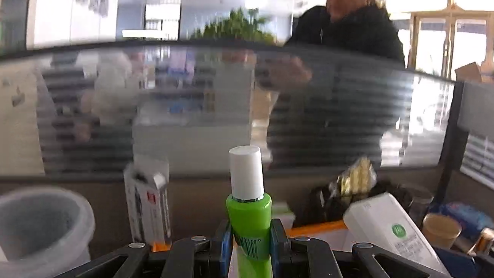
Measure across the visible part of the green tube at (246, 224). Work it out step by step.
Physical span ~ 1.7 cm
Edges: (230, 225), (270, 224)
Span in pixels = sqrt((270 - 230)**2 + (225 - 224)**2) = 40 px
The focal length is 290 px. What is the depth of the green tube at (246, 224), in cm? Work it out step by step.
Distance = focal length * physical span / span in pixels = 290 * 1.7 / 40 = 12.3 cm
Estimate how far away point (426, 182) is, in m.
0.61
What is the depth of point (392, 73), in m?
0.49
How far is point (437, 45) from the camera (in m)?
3.59
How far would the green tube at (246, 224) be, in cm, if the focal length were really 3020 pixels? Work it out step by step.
Distance = focal length * physical span / span in pixels = 3020 * 1.7 / 40 = 128.3 cm
